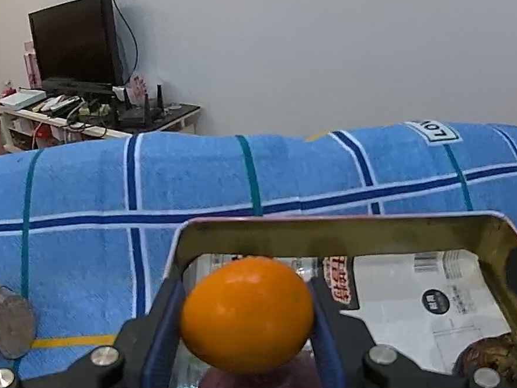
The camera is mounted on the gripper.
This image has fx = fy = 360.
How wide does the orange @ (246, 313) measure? about 3.9 cm
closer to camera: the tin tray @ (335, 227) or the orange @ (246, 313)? the orange
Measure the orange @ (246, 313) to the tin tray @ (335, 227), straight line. about 11.5 cm
